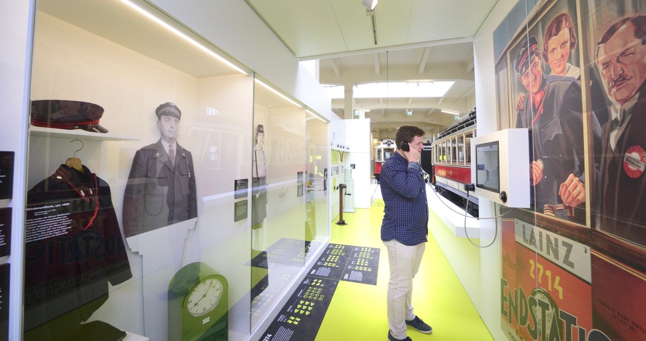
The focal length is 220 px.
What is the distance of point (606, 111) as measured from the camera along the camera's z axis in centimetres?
99

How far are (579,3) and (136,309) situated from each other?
304 cm

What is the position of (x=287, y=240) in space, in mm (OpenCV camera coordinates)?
(-479, 932, 3010)

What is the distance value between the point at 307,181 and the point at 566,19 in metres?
3.17

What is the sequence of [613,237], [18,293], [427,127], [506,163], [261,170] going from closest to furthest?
[18,293] < [613,237] < [506,163] < [261,170] < [427,127]

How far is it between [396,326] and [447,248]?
238 cm

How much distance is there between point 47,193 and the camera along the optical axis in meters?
0.99

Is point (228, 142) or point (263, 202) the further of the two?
point (263, 202)

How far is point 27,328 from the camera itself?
0.87 m

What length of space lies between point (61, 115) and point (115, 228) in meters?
0.66

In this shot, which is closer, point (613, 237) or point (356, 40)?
point (613, 237)

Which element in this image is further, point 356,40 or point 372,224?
point 372,224

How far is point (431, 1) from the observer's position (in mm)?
2062

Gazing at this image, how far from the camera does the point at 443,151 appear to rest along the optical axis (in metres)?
6.86

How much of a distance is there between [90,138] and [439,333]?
3.18 meters

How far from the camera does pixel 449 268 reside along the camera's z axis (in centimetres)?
361

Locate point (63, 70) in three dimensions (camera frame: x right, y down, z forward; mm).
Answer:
(-1196, -460, 1036)

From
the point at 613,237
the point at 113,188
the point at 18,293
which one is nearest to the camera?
the point at 18,293

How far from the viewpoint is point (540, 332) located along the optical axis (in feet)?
4.91

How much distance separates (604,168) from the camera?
1.01m

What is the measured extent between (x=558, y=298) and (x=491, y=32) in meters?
2.25

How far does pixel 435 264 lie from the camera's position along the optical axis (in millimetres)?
3773

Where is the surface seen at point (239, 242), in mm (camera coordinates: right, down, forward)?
(-792, 678, 2125)
